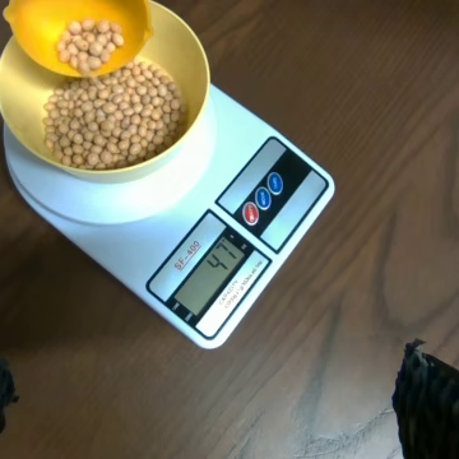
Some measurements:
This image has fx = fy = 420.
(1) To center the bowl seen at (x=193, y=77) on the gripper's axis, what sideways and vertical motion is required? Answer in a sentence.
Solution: Aligning the claw with the bowl seen at (x=193, y=77) in the tool frame takes 8 mm left and 45 mm up.
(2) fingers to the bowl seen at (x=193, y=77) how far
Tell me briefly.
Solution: Approximately 205 mm.
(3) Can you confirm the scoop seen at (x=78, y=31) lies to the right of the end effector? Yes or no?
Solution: no
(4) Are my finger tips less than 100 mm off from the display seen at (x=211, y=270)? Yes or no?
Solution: no
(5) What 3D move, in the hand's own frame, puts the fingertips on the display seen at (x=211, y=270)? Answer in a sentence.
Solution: Move the gripper 3 mm right, 71 mm down and 161 mm forward.
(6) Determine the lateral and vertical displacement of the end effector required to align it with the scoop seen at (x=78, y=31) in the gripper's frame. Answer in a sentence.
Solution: In the gripper's own frame, pointing the fingers straight at the scoop seen at (x=78, y=31) calls for a shift of 79 mm left and 71 mm up.
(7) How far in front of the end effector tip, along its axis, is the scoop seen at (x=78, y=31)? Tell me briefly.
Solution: Roughly 212 mm ahead of the tips.
